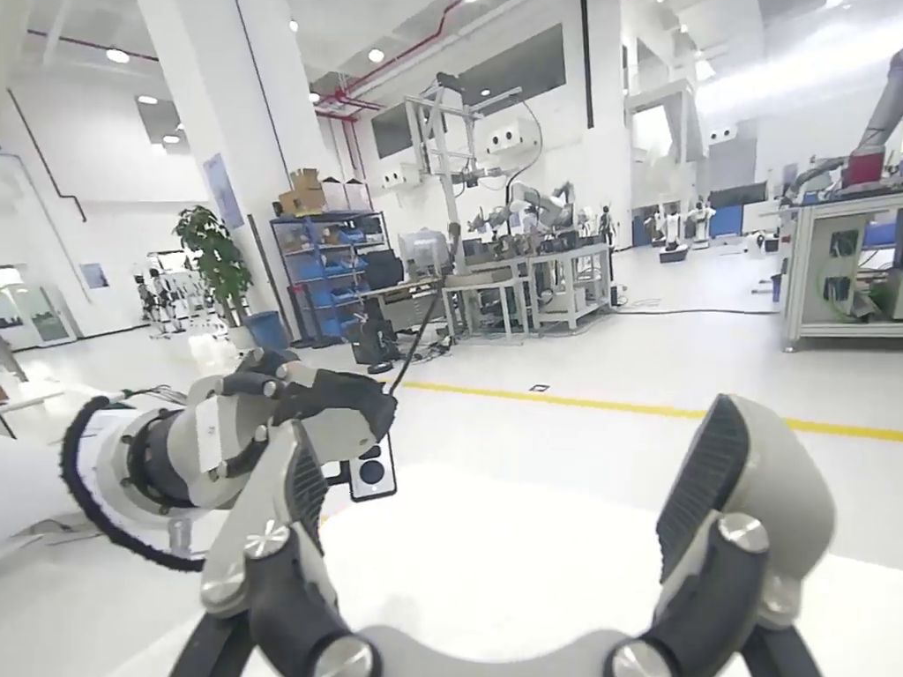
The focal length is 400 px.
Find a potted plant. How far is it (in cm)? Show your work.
Pixel: (201, 231)
Edge pixels: (201, 274), (240, 251)
Size in the image = √((240 - 201)² + (274 - 251)²) = 45 px
Actual size ≈ 53.8 cm
Distance = focal length × actual size / size in the image = 400 × 53.8 / 45 = 478.2 cm
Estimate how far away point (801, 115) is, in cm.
509.1
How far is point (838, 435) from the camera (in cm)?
178.0
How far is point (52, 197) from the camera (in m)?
4.966
